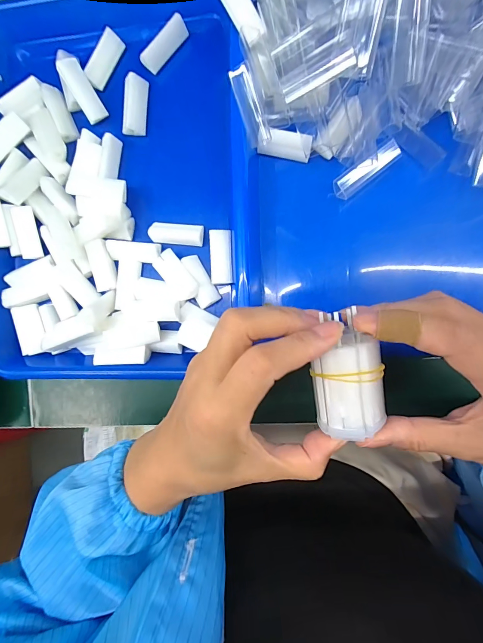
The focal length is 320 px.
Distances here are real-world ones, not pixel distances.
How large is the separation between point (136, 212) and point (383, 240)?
223 millimetres

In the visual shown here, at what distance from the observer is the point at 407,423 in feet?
0.589

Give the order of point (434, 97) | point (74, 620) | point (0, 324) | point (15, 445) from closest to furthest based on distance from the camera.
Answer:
point (74, 620), point (434, 97), point (0, 324), point (15, 445)

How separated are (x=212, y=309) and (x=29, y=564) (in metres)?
0.220

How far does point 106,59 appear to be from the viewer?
0.281m

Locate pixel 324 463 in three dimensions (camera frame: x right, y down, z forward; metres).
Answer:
(0.047, 0.081, 0.181)

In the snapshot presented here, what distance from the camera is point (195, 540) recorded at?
19.4 centimetres

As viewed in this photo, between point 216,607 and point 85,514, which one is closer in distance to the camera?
point 216,607

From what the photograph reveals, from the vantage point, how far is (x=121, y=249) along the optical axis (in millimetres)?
284

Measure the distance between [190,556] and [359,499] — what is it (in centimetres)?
17.0

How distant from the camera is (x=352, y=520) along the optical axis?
0.260 m

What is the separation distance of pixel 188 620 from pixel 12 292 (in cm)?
29.2

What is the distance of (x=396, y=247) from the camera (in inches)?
10.89

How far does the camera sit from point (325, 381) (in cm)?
17.7

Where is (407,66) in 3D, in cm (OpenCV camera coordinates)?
(12.5, -19.2, 23.9)

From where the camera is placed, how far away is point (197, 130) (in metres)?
0.291

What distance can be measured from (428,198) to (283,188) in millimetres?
122

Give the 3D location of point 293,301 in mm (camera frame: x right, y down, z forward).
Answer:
(47, -18, 286)

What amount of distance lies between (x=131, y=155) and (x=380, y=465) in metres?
0.394

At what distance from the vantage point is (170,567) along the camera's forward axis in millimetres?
173

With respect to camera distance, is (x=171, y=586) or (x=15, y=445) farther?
(x=15, y=445)

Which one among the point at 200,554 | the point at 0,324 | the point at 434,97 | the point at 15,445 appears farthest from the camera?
the point at 15,445

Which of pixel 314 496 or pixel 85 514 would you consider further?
pixel 314 496
